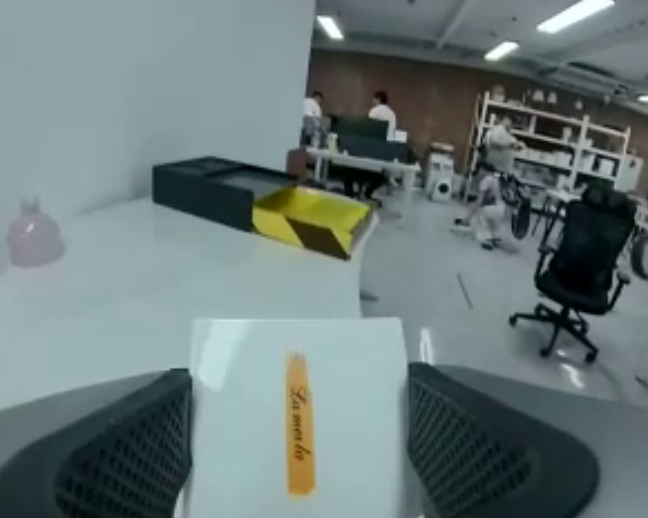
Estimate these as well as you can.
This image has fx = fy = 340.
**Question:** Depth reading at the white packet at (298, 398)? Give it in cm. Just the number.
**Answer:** 9.2

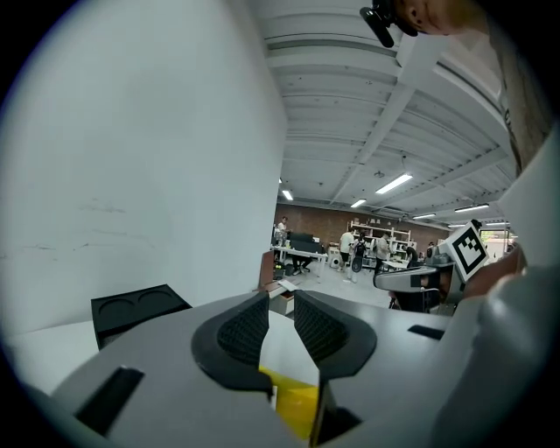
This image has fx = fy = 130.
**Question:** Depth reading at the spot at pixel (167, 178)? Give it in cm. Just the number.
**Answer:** 33.5

